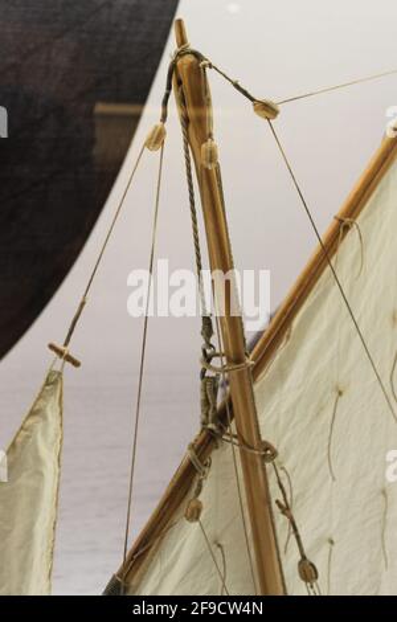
The rope at (143,350) lies at a distance from the varnished wooden pole at (230,322) of about 85 millimeters.
